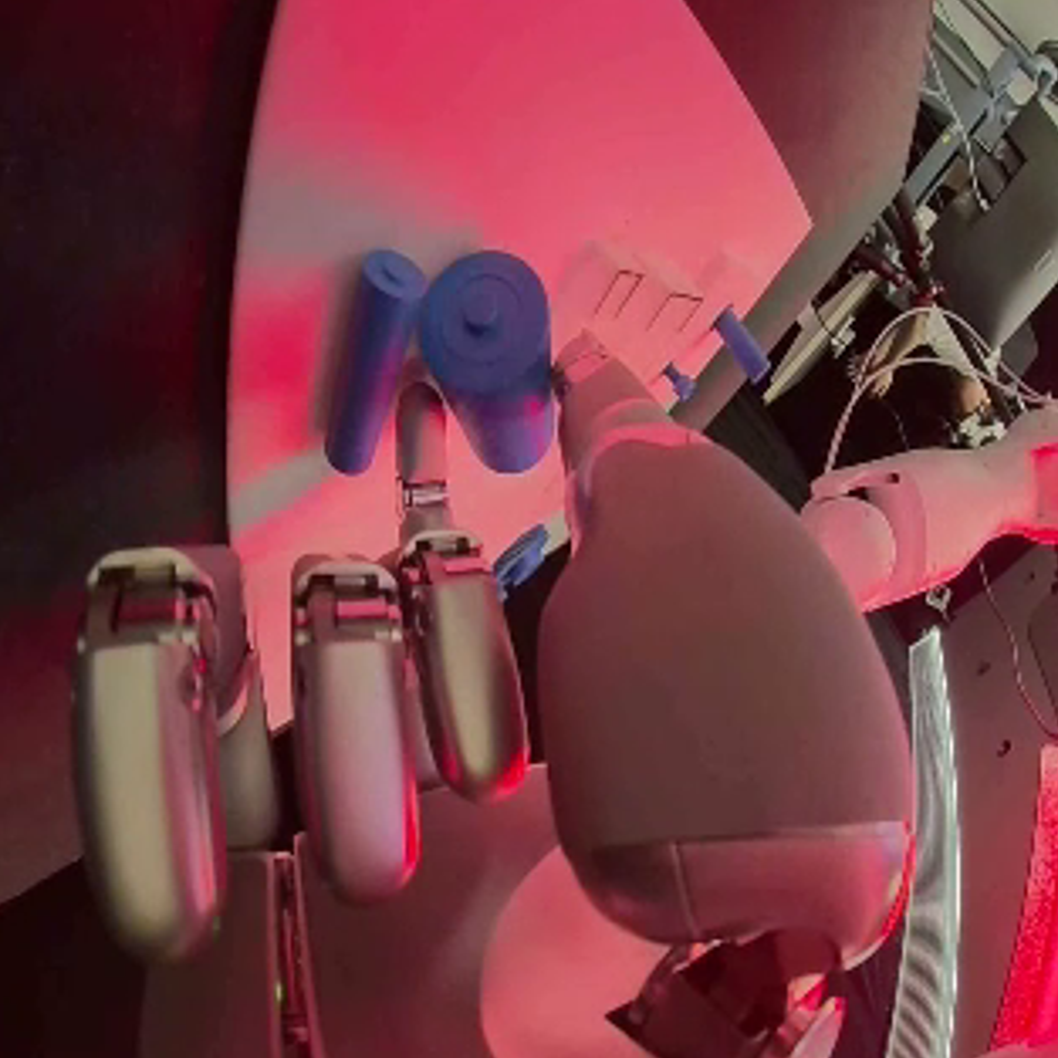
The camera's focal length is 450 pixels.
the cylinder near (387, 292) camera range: 8.5 centimetres
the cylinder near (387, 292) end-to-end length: 4.9 centimetres
